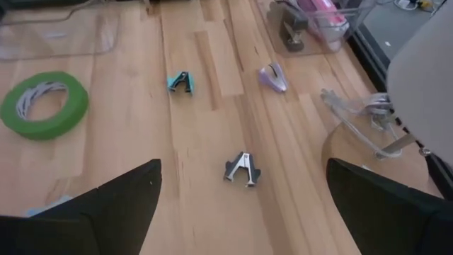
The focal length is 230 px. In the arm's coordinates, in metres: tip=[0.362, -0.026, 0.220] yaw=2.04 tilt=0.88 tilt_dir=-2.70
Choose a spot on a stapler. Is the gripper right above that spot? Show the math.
Stapler: at (290, 32)
Where the gripper would land: (228, 226)
Error right in the image: about 0.125 m
Error up in the image: about 0.355 m
Image right, in the arm's axes = (cos(yaw), sin(yaw)) = (cos(2.04), sin(2.04)) = (-0.452, 0.892)
Image up, in the arm's axes = (-sin(yaw), cos(yaw)) = (-0.892, -0.452)
Move = error right * image right + error up * image up = 0.125 * (-0.452, 0.892) + 0.355 * (-0.892, -0.452) = (-0.373, -0.049) m
Goal = tip + move = (0.362, -0.026) + (-0.373, -0.049) = (-0.011, -0.075) m
Distance to move = sqrt((-0.373)^2 + (-0.049)^2) = 0.376 m
Lined up (within 0.02 m)? 0.376 >= 0.02, so no
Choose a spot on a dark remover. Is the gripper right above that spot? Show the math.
Dark remover: at (245, 160)
Where the gripper would land: (228, 226)
Error right in the image: about 0.025 m
Error up in the image: about 0.092 m
Image right, in the arm's axes = (cos(yaw), sin(yaw)) = (cos(2.04), sin(2.04)) = (-0.452, 0.892)
Image up, in the arm's axes = (-sin(yaw), cos(yaw)) = (-0.892, -0.452)
Move = error right * image right + error up * image up = 0.025 * (-0.452, 0.892) + 0.092 * (-0.892, -0.452) = (-0.093, -0.019) m
Goal = tip + move = (0.362, -0.026) + (-0.093, -0.019) = (0.269, -0.045) m
Distance to move = sqrt((-0.093)^2 + (-0.019)^2) = 0.095 m
Lined up (within 0.02 m)? 0.095 >= 0.02, so no
